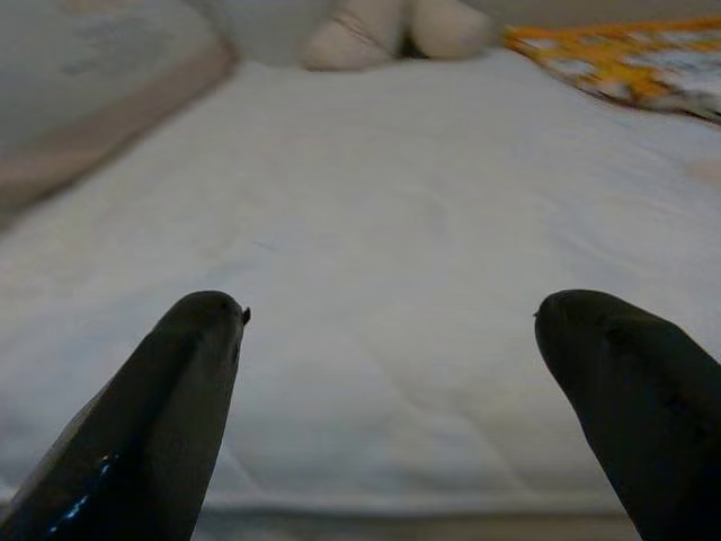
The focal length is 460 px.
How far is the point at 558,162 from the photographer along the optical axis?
0.55m

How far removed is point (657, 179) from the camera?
0.50 meters

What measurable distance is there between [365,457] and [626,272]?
10.07 inches

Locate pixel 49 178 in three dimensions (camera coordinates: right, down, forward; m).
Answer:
(-0.398, -0.115, 0.582)

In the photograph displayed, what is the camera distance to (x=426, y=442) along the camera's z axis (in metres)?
0.30

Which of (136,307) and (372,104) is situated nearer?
(136,307)

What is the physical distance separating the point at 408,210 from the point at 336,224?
0.257 ft

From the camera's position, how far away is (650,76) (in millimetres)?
743

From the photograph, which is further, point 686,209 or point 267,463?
point 686,209

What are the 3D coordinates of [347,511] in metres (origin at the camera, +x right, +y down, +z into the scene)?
(-0.008, 0.158, 0.299)

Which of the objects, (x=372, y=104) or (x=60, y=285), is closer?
(x=60, y=285)

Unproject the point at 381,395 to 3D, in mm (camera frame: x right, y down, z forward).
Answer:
(14, 85, 309)

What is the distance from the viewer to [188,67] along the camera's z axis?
96.0 centimetres

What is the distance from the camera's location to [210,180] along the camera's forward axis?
0.59 m

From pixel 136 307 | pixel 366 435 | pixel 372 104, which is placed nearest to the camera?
pixel 366 435

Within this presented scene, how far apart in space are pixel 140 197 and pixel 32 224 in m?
0.12

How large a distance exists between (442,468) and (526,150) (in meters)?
0.45

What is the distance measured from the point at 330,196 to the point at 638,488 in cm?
47.0

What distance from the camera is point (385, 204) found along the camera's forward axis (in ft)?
1.63

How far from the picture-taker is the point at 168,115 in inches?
34.10

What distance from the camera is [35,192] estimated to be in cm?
55.9

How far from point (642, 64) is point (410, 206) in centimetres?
69.6

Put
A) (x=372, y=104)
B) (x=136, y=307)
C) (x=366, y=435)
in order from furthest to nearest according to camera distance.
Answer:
(x=372, y=104) → (x=136, y=307) → (x=366, y=435)
